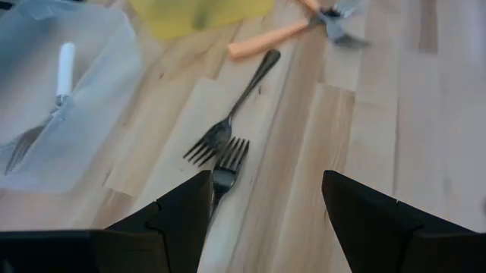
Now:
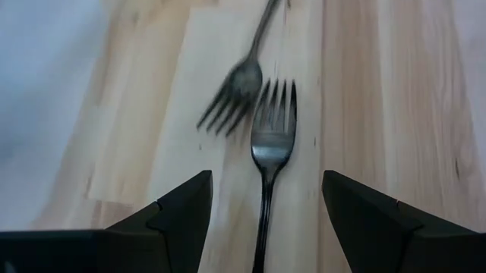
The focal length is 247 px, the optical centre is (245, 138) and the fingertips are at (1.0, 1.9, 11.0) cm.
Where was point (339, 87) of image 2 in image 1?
[274, 151]
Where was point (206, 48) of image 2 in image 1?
[202, 107]
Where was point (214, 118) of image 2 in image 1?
[195, 154]
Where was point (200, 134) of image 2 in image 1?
[184, 162]
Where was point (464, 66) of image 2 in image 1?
[347, 153]
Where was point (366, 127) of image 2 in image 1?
[282, 178]
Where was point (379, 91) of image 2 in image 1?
[296, 158]
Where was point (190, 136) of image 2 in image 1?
[177, 162]
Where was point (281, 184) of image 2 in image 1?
[223, 203]
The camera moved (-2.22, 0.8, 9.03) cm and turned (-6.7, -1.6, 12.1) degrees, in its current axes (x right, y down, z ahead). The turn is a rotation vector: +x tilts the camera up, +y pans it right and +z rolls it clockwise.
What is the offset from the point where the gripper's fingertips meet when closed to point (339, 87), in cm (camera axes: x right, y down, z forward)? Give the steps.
Match in image 1: (274, 151)
Lens distortion: small
Corrected for the turn = (274, 151) rotated by (6.7, 1.6, -12.1) degrees = (280, 115)
Shift in x = 280 - 339 = -59 px
Pixels from centre = 280 - 245 = 35 px
Depth = (focal length · move right - pixels from centre · move ahead) / shift = (247 · (-2.22) - 35 · 9.03) / (-59) = (-548.34 - 316.05) / (-59) = -864.39 / (-59) = 14.7 cm
Right of the camera = (x - centre x) · depth / focal length = (339 - 245) · 14.7 / 247 = 5.6 cm
Down from the camera = (y - centre y) · depth / focal length = (87 - 138) · 14.7 / 247 = -3.0 cm
Offset = (right, down, depth) - fingertips = (5.6, -3.0, 14.7) - (1.0, 1.9, 11.0) = (4.6, -4.9, 3.7) cm
Is that point where the fingertips would close? no
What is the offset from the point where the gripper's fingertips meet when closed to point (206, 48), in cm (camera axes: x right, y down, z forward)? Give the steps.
Match in image 1: (202, 107)
Lens distortion: small
Corrected for the turn = (202, 107) rotated by (6.7, 1.6, -12.1) degrees = (200, 87)
Shift in y = 87 - 48 = 39 px
Pixels from centre = 87 - 138 = -51 px
Depth = (focal length · move down - pixels from centre · move ahead) / shift = (247 · 0.8 - (-51) · 9.03) / 39 = (197.6 - (-460.53)) / 39 = 658.13 / 39 = 16.9 cm
Right of the camera = (x - centre x) · depth / focal length = (206 - 245) · 16.9 / 247 = -2.7 cm
Down from the camera = (y - centre y) · depth / focal length = (48 - 138) · 16.9 / 247 = -6.2 cm
Offset = (right, down, depth) - fingertips = (-2.7, -6.2, 16.9) - (1.0, 1.9, 11.0) = (-3.7, -8.1, 5.9) cm
Is that point where the fingertips would close? no
